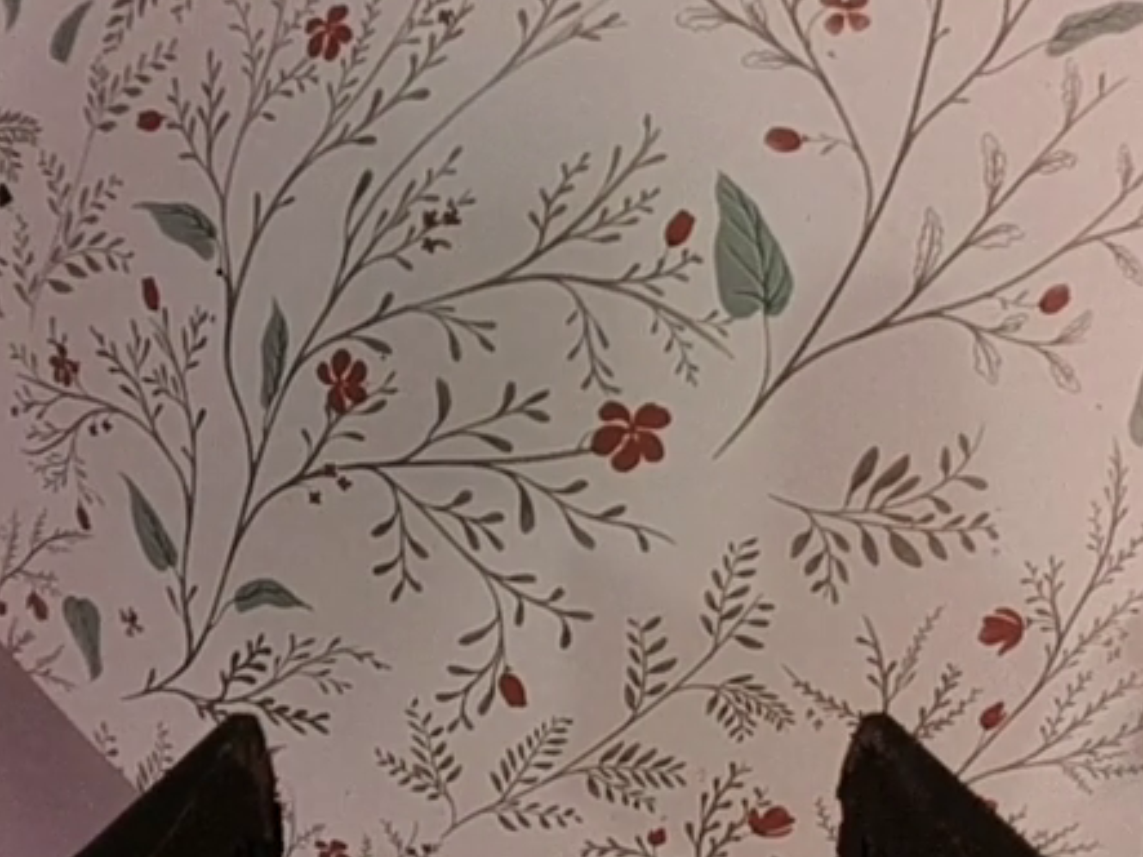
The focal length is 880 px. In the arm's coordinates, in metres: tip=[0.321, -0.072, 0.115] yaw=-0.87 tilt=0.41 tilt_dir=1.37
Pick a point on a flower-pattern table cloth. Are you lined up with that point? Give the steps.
Flower-pattern table cloth: pixel (571, 256)
Where the gripper would land: (685, 482)
Error right in the image ≈ -0.028 m
Error up in the image ≈ 0.052 m
Image right, in the arm's axes = (cos(yaw), sin(yaw)) = (cos(-0.87), sin(-0.87)) = (0.645, -0.764)
Image up, in the arm's axes = (-sin(yaw), cos(yaw)) = (0.764, 0.645)
Move = error right × image right + error up × image up = -0.028 × (0.645, -0.764) + 0.052 × (0.764, 0.645) = (0.022, 0.055) m
Goal = tip + move = (0.321, -0.072) + (0.022, 0.055) = (0.343, -0.017) m
Length of the move = √(0.022² + 0.055²) = 0.059 m
Lined up (within 0.02 m)? 0.059 ≥ 0.02, so no
